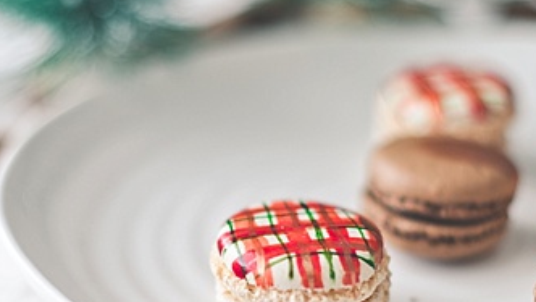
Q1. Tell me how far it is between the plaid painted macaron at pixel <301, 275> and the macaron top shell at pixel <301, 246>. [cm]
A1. 0.9

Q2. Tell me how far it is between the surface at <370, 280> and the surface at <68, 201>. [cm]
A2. 12.0

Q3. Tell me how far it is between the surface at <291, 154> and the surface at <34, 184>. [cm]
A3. 9.8

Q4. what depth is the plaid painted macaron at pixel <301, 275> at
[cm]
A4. 41.8

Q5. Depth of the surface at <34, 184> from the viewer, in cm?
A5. 50.0

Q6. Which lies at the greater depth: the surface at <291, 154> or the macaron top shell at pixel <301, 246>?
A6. surface at <291, 154>

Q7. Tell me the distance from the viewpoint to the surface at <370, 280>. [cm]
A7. 42.6

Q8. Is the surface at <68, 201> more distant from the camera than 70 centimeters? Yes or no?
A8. no

